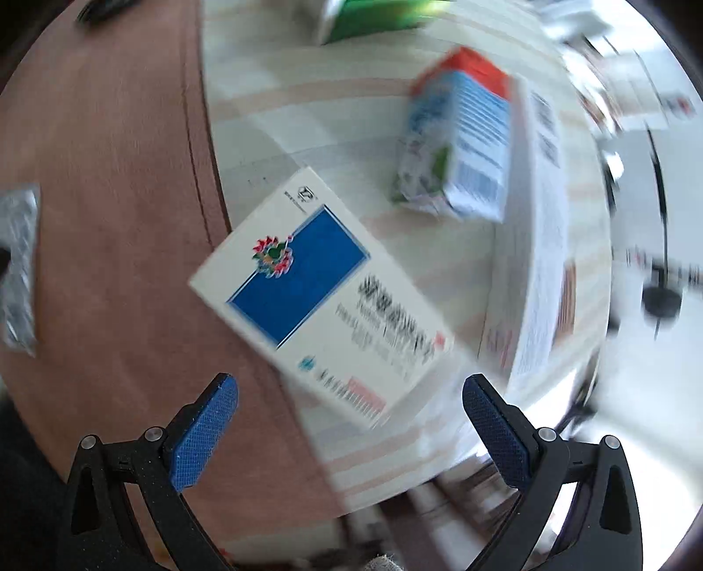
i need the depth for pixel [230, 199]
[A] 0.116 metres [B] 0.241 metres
A
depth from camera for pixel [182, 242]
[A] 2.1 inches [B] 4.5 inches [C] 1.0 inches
B
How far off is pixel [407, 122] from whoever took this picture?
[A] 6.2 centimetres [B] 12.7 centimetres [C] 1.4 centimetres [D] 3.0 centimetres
B
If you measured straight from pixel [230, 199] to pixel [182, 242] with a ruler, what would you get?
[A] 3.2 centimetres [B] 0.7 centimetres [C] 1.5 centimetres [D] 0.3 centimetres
A
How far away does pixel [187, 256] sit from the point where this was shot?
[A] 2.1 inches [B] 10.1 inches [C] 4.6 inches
C
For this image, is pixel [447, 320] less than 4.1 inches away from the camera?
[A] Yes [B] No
B
